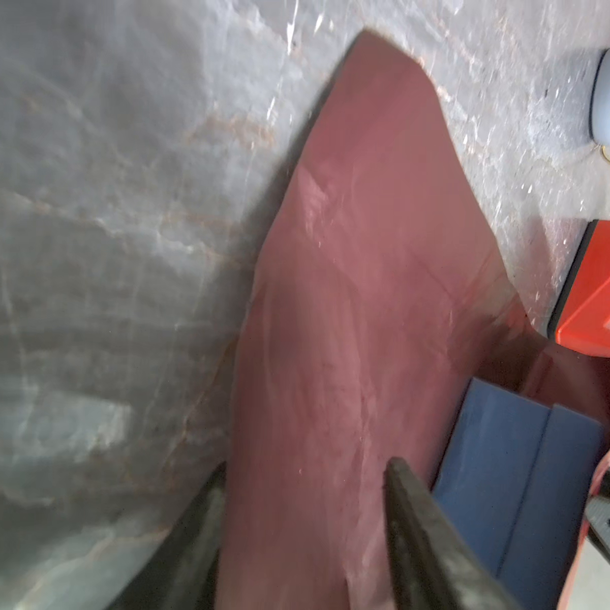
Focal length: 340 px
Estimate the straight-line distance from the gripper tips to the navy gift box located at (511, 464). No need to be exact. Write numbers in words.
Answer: one hundred eighty-one millimetres
